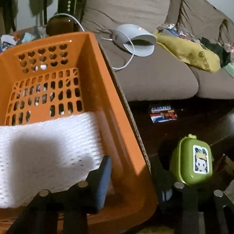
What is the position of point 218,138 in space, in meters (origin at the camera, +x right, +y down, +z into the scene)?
(0.822, 0.168, 0.847)

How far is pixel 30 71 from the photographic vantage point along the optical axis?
0.259 m

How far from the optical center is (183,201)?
5.4 cm

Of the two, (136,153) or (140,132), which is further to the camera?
(140,132)

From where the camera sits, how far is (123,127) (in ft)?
0.403

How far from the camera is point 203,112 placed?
973 mm

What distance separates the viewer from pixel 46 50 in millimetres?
241

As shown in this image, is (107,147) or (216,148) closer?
(107,147)

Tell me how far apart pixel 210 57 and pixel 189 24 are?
42.0 centimetres

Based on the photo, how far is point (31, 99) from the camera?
228 millimetres

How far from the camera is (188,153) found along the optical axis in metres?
0.526

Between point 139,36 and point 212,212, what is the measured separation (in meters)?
0.552

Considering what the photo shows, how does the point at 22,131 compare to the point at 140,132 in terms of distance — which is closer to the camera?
the point at 22,131

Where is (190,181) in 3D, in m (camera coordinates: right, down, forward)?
(0.312, 0.274, 0.459)

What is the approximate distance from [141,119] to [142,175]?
72.7 centimetres

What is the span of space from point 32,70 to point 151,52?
472mm

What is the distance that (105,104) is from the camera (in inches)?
6.03

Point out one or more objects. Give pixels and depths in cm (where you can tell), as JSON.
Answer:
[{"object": "green lidded box", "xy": [193, 162], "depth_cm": 49.9}, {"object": "white foam net", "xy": [36, 152]}, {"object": "orange basket", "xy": [125, 119], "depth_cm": 12.8}]
